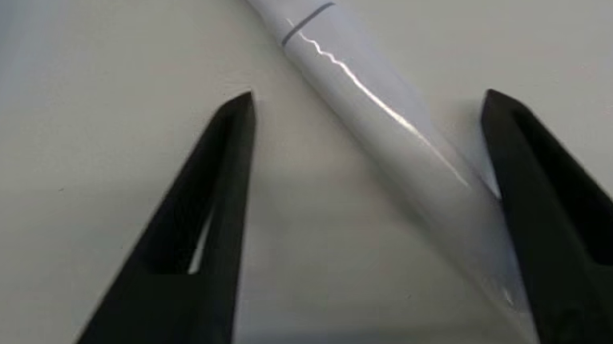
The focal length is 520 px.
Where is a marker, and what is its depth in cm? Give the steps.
Position in the image: (350, 74)
Edge pixels: (357, 138), (416, 92)
Size in pixels = sqrt((416 - 357)**2 + (138 - 92)**2) = 75 px
Actual size ~ 1.7 cm
Depth = focal length * actual size / size in pixels = 520 * 1.7 / 75 = 11.8 cm
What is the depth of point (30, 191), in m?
0.122
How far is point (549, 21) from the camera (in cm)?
12.8
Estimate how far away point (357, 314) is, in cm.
11.8
